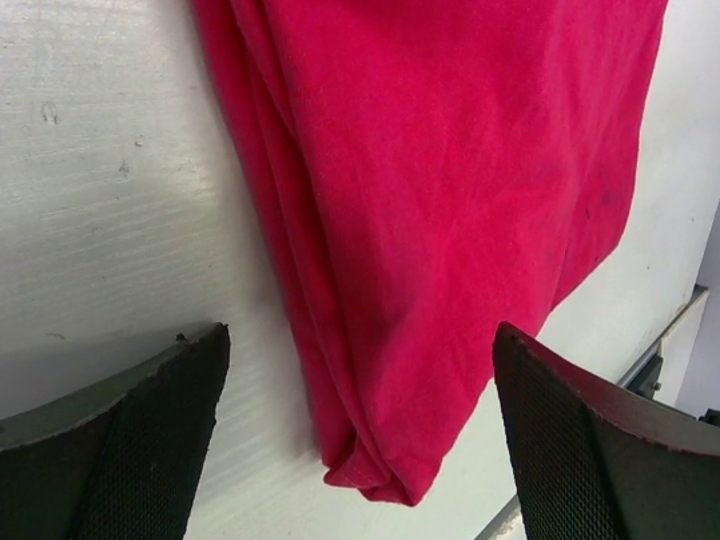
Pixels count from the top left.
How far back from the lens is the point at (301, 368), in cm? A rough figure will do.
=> roughly 18 centimetres
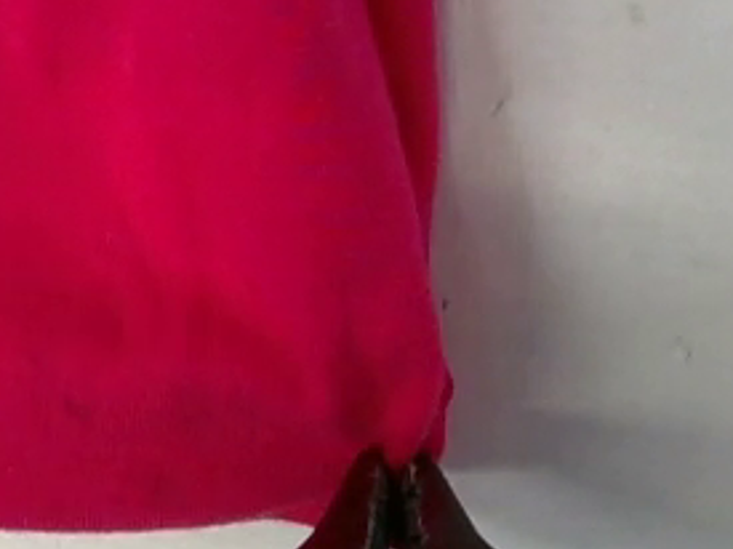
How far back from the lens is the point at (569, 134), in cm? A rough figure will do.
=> roughly 14 centimetres
